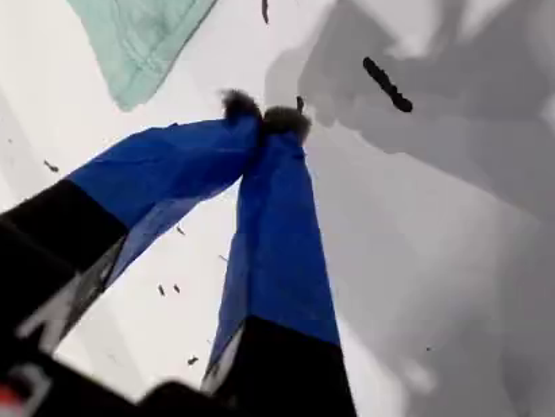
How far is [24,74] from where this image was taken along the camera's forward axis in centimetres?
26.9

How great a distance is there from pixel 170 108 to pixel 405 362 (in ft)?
0.353

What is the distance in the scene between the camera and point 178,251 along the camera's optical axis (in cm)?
23.9

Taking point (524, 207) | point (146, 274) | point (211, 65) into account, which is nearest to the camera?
point (524, 207)

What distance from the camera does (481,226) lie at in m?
0.158

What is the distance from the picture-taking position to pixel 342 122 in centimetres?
17.4

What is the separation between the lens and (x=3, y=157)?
30.4 cm

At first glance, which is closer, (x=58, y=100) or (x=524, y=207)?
(x=524, y=207)

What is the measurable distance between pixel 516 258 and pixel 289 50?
0.078 metres

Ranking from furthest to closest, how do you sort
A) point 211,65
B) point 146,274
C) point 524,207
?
point 146,274, point 211,65, point 524,207

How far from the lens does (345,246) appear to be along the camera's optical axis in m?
0.187

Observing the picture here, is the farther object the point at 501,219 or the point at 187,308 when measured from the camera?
the point at 187,308

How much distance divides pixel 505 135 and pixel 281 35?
65 millimetres

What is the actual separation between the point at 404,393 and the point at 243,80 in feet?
0.329

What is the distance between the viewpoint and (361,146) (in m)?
0.172

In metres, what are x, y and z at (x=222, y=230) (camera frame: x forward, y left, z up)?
(0.218, 0.018, -0.007)

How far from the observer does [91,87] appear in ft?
0.790

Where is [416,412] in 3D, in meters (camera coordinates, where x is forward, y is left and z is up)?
(0.189, -0.039, -0.057)

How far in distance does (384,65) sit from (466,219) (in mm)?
42

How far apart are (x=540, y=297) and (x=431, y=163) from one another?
3.9cm

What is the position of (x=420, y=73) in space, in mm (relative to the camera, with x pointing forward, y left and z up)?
(155, -33, 32)

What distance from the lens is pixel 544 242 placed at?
0.149m
